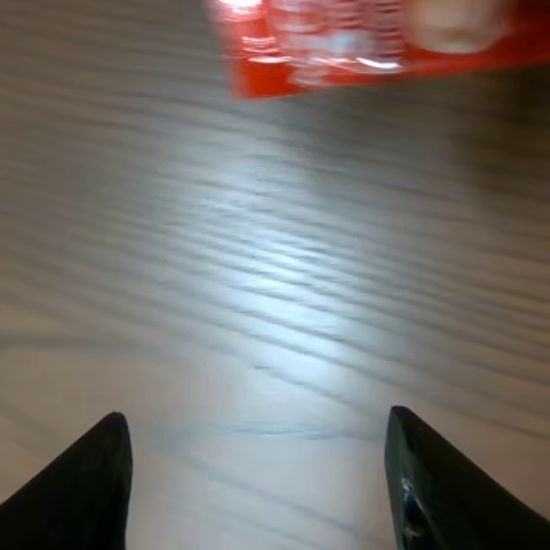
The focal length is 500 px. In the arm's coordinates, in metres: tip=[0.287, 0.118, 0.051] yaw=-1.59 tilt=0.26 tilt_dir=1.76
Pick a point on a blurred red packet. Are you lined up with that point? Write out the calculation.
Blurred red packet: at (378, 37)
Spot straight below the gripper: (306, 291)
Gap right in the image ≈ 0.014 m
Gap up in the image ≈ 0.071 m
Image right, in the arm's axes = (cos(yaw), sin(yaw)) = (cos(-1.59), sin(-1.59)) = (-0.019, -1.000)
Image up, in the arm's axes = (-sin(yaw), cos(yaw)) = (1.000, -0.019)
Move = gap right × image right + gap up × image up = 0.014 × (-0.019, -1.000) + 0.071 × (1.000, -0.019) = (0.071, -0.015) m
Goal = tip + move = (0.287, 0.118) + (0.071, -0.015) = (0.358, 0.103) m
Distance to move = √(0.071² + (-0.015)²) = 0.073 m
Lined up (within 0.02 m)? 0.073 ≥ 0.02, so no
